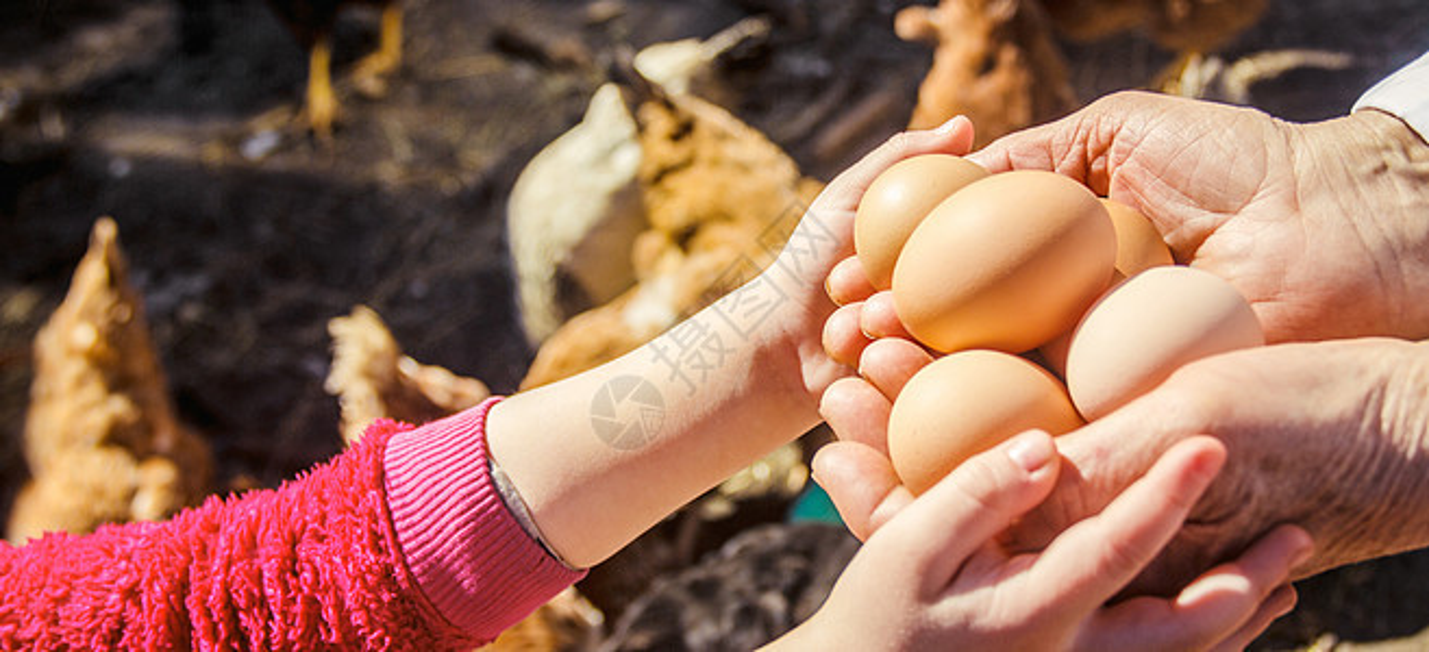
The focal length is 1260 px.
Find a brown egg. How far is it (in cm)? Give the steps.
Location: (1005, 264)
Edges: (899, 311), (1108, 218)
Apparent size = √((1108 - 899)² + (311 - 218)²) = 229 px
Actual size ≈ 5.7 cm
Depth = focal length × actual size / apparent size = 1260 × 5.7 / 229 = 31.4 cm
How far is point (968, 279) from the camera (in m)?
0.31
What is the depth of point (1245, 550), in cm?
27.4
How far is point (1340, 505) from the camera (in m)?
0.28
